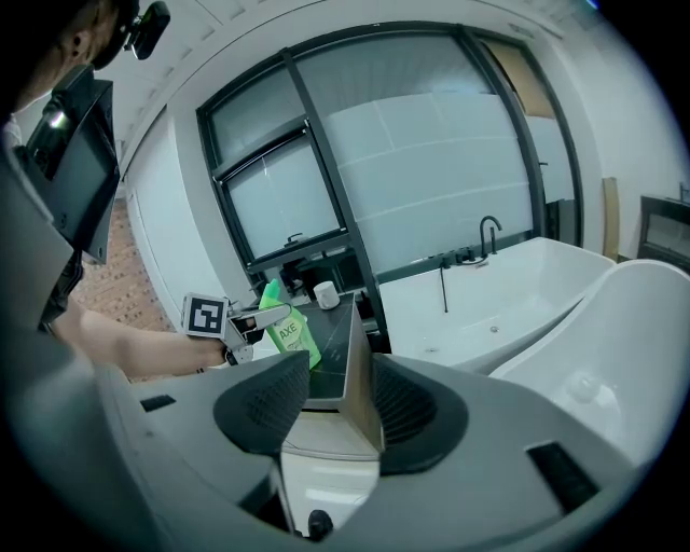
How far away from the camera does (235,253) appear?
1.183 m

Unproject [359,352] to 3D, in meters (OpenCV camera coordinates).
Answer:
(0.059, 0.261, 0.512)

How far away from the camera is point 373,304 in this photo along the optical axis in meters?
1.221

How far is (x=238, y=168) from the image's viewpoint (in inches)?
38.43

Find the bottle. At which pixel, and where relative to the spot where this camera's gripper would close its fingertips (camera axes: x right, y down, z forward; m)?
[291,328], offset (-0.103, 0.065, 0.231)

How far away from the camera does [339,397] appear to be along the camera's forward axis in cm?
27.8

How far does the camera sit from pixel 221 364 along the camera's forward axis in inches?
8.79

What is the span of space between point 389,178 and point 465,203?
0.578 m

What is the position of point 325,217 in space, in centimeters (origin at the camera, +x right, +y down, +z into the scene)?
(-11.9, -40.1, 110.0)

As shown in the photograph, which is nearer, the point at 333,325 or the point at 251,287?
the point at 333,325

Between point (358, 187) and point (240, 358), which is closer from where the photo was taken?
point (240, 358)

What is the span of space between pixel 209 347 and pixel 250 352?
0.246 ft

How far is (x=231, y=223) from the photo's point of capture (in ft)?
3.721

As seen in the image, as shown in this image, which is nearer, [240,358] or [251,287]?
[240,358]

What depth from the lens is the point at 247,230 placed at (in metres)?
1.204

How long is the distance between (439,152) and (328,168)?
0.768 m

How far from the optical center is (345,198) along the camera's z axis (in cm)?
97.6

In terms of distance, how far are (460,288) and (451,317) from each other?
0.325 metres
